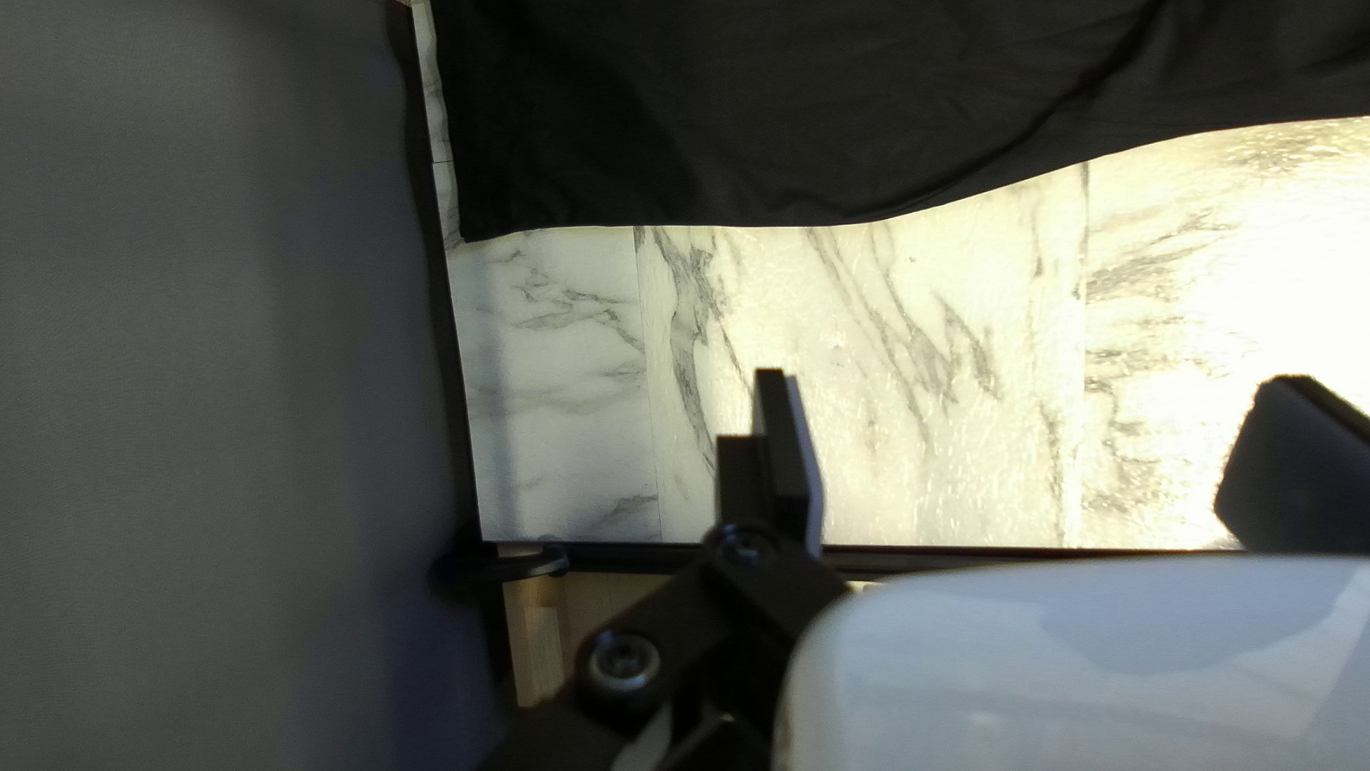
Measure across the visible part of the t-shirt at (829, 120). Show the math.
Physical span ≈ 56.1 cm
Endpoints: (449, 120), (1301, 120)
Apparent span = 1301 − 449 = 852 px
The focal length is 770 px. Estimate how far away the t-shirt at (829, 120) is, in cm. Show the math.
Depth = focal length × physical span ÷ apparent span = 770 × 56.1 ÷ 852 = 50.7 cm
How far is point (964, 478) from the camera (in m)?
0.552
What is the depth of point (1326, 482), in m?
0.123
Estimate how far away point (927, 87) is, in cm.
50.5
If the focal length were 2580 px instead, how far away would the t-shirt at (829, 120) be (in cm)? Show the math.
Depth = focal length × physical span ÷ apparent span = 2580 × 56.1 ÷ 852 = 169.9 cm
